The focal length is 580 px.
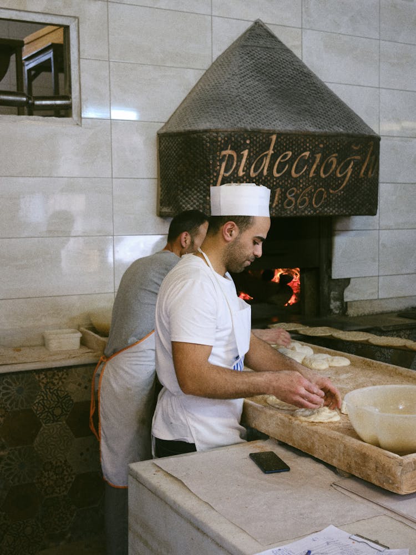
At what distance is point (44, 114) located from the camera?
4223mm

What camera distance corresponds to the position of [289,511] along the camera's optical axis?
4.79 feet

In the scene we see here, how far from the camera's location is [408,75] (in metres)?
4.86

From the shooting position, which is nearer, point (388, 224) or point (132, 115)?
point (132, 115)

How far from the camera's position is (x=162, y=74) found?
392 centimetres

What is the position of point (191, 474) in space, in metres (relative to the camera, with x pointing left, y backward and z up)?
(0.05, -1.69, -0.57)

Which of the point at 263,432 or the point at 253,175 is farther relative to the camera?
the point at 253,175

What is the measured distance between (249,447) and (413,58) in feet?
13.6

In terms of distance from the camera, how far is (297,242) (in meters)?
4.53

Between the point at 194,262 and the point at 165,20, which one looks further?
the point at 165,20

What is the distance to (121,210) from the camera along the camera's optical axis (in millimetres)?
3840

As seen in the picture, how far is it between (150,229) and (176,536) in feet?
8.61

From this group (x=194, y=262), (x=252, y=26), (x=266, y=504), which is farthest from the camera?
(x=252, y=26)

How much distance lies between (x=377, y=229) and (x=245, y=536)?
150 inches

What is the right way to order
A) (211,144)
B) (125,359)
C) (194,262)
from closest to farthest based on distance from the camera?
(194,262)
(125,359)
(211,144)

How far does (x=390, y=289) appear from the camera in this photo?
16.0ft

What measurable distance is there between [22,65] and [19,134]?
0.90 metres

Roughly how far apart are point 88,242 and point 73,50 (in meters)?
1.21

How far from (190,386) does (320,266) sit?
9.73ft

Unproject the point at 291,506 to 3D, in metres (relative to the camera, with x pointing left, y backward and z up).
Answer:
(-0.21, -1.48, -0.58)

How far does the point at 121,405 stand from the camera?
2.80m

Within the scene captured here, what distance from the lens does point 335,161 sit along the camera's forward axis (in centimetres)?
388

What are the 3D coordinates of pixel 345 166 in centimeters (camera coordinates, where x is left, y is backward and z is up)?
(-92, -393, 75)
